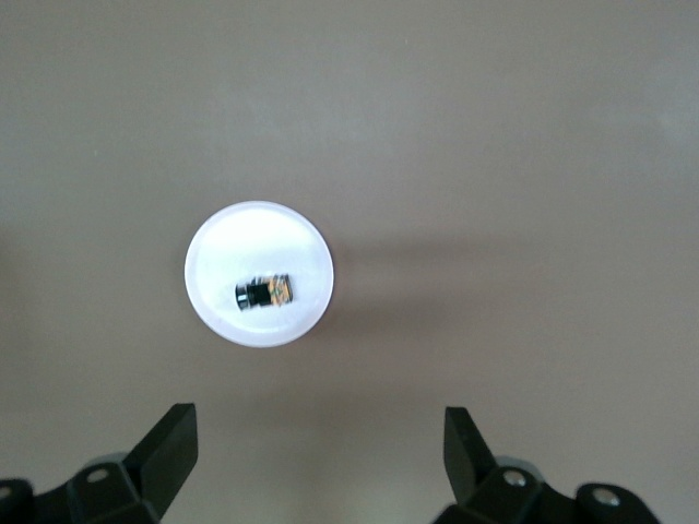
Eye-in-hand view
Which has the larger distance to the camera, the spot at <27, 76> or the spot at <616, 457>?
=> spot at <616, 457>
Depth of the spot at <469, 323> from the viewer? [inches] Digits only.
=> 22.3
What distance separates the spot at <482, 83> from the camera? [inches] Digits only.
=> 20.1
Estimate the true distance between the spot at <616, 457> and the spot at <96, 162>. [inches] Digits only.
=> 32.1
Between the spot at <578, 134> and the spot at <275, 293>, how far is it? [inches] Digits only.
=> 16.8
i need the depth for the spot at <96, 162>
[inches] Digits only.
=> 20.2
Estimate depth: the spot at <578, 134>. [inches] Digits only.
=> 20.7
